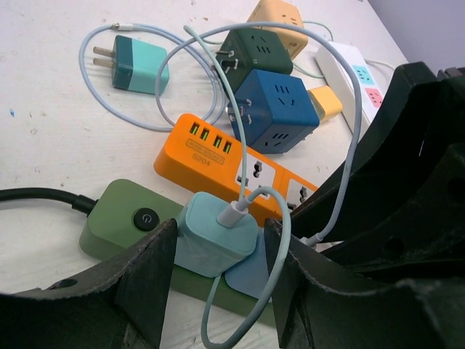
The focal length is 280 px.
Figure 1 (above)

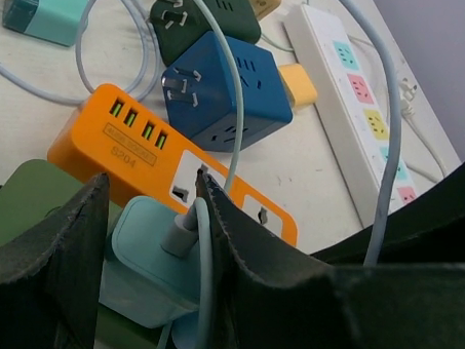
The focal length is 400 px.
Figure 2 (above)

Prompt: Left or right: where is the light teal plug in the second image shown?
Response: left

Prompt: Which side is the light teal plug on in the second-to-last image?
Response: left

